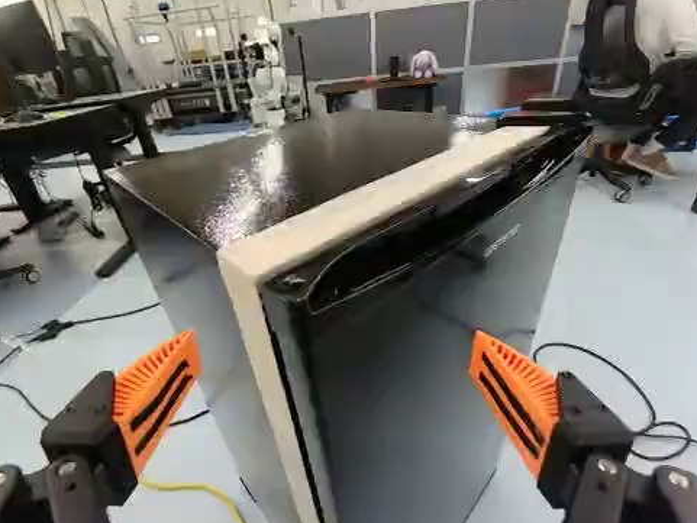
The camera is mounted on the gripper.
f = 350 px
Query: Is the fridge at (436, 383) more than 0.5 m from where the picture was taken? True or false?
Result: false
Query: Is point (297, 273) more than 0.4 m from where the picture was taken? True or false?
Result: false
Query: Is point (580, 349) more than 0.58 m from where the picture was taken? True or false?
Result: true
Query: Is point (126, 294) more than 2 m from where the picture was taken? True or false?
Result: false
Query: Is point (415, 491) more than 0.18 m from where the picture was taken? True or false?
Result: true
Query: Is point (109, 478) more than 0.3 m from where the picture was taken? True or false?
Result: false
